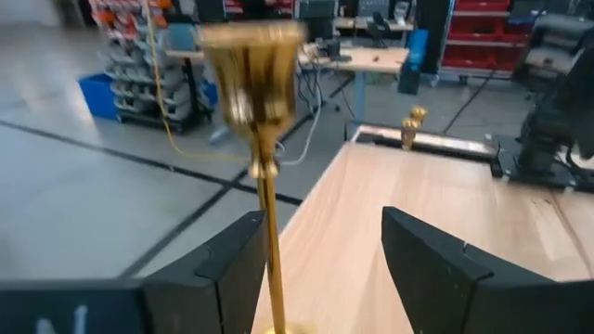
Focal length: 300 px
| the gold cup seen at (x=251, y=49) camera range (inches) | 3 |
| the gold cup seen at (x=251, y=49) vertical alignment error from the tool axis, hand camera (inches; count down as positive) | -2 |
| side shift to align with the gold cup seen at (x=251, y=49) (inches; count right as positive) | -1 |
